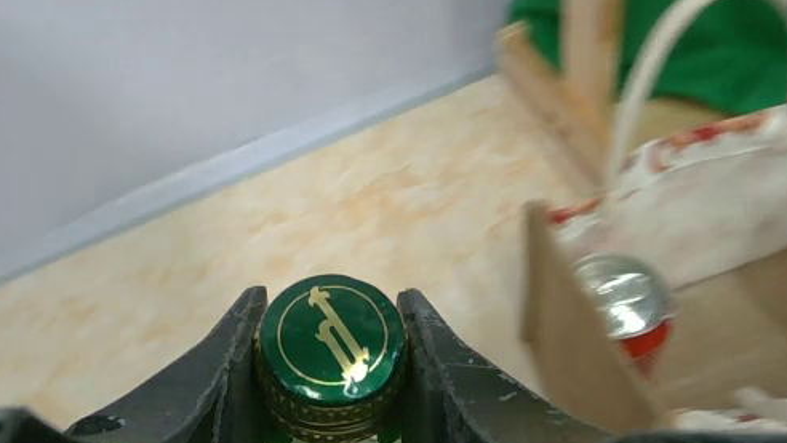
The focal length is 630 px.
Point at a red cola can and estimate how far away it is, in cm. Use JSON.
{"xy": [632, 296], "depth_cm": 33.8}
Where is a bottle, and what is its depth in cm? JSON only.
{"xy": [327, 403], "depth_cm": 8.4}
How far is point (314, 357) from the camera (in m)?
0.106
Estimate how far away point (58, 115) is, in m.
0.566
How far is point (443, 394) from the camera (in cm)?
8.7
